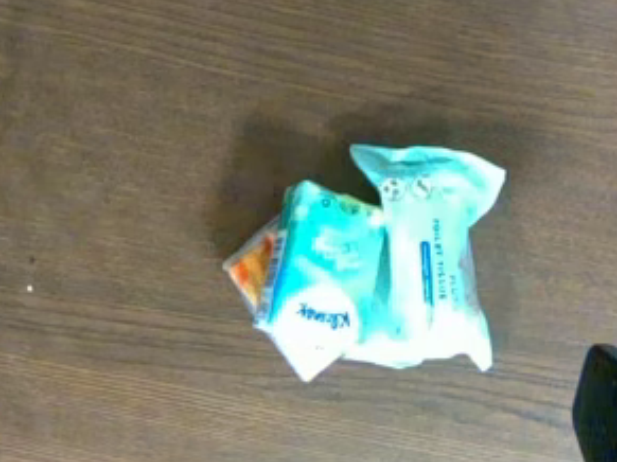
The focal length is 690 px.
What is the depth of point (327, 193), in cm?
34.7
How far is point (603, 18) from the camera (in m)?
0.403
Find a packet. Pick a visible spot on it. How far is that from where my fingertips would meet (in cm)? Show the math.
Where the fingertips would meet: at (233, 389), depth ≈ 9.5 cm
Packet: at (439, 185), depth ≈ 35.1 cm
Forward = object depth − fingertip depth = 35.1 − 9.5 = 25.6 cm
Right of the fingertips ≈ 10.3 cm
Down from the fingertips ≈ -1.3 cm
Total distance = √(forward² + right² + down²) = √(25.6² + 10.3² + (-1.3)²) = 27.6 cm
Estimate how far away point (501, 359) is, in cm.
38.6
